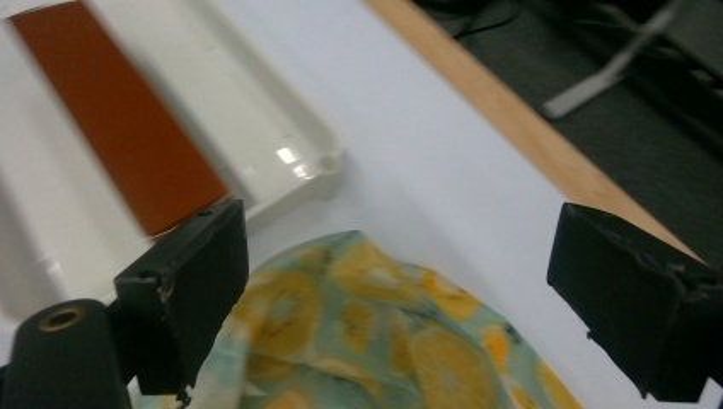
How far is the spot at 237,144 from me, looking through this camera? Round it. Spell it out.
twenty-eight centimetres
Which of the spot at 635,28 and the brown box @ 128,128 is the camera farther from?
the spot at 635,28
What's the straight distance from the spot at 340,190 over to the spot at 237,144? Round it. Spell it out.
nine centimetres
